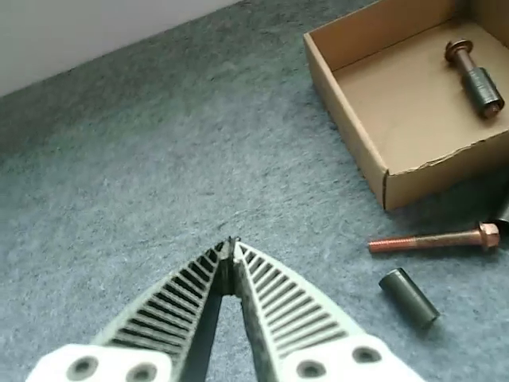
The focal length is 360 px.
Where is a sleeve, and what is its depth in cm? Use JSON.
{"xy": [407, 297], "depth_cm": 21.0}
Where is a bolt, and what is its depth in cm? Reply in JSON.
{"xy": [433, 239], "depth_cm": 22.5}
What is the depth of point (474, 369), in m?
0.195
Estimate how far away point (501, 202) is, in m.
0.221
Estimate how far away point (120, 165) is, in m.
0.369
